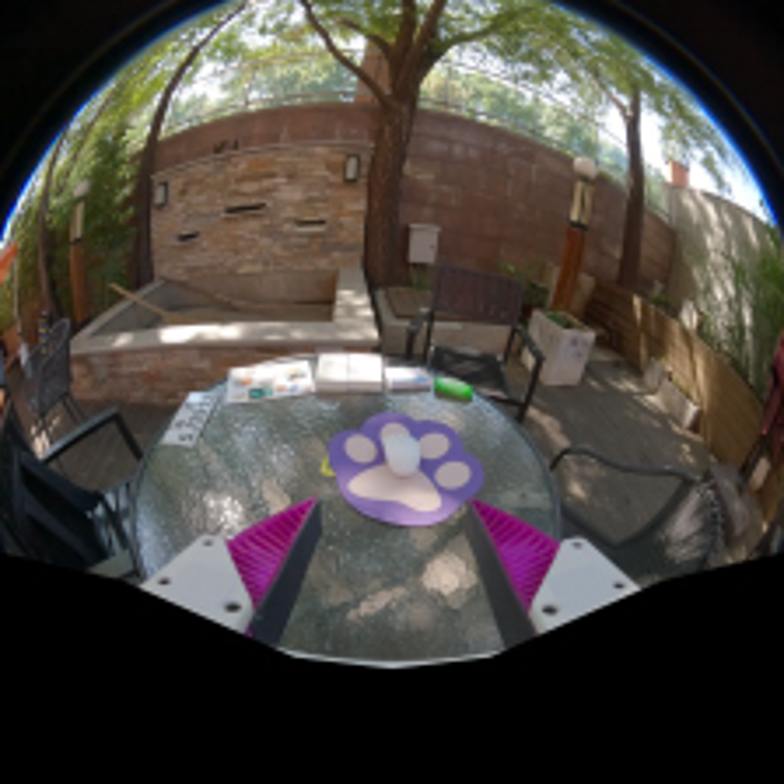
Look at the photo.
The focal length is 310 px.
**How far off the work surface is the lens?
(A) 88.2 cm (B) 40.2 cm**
B

